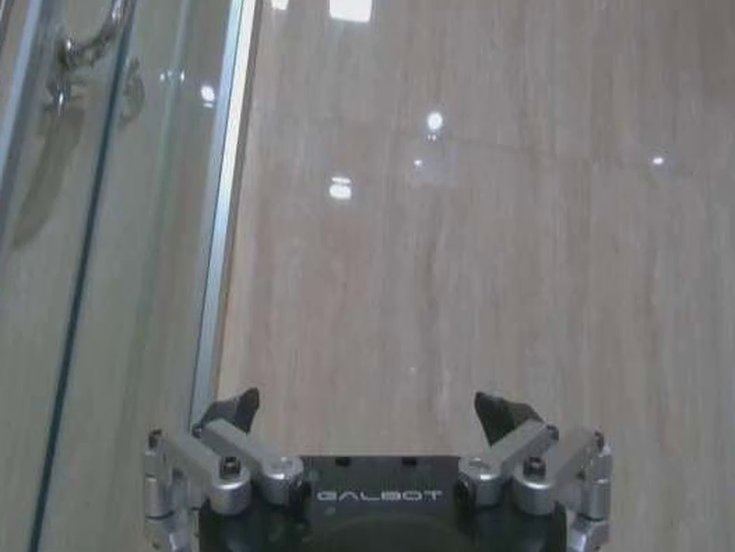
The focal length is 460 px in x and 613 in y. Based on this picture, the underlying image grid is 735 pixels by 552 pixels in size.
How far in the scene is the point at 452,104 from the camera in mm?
622

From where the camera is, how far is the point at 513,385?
0.577 meters

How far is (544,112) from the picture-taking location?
628 millimetres

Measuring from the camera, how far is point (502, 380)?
0.576 meters

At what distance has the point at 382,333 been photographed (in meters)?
0.570

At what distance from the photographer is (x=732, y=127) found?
2.108 ft

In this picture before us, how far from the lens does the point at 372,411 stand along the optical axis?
558mm
